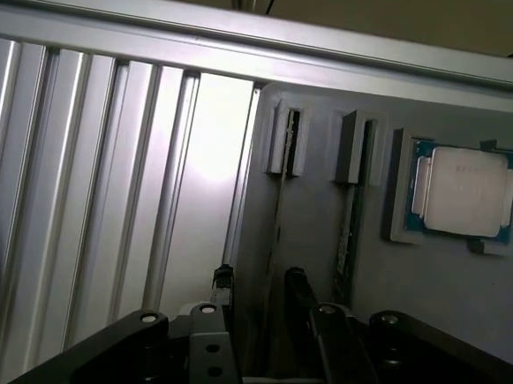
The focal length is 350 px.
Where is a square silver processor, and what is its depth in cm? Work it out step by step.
Location: (463, 196)
Edges: (458, 233), (469, 149)
Size in pixels = √((469 − 458)² + (233 − 149)²) = 85 px
Real size ≈ 4.2 cm
Depth = focal length × real size / size in pixels = 350 × 4.2 / 85 = 17.3 cm
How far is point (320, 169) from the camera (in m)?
0.184
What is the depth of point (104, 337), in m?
0.088
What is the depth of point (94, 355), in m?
0.080
